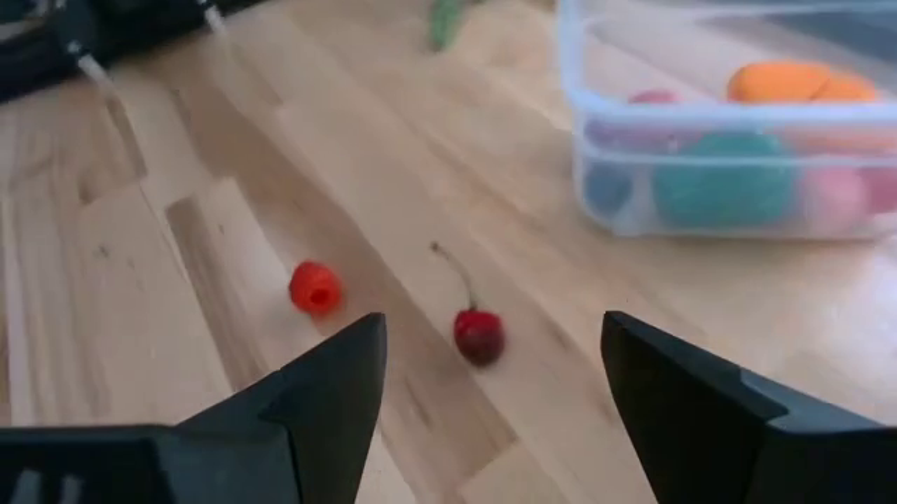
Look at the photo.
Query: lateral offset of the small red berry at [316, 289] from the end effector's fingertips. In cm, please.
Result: Left by 7.4 centimetres
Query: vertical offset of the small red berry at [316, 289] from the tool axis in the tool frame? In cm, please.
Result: Down by 3.1 centimetres
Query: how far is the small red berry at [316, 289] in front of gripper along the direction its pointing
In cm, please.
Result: Roughly 9.0 centimetres
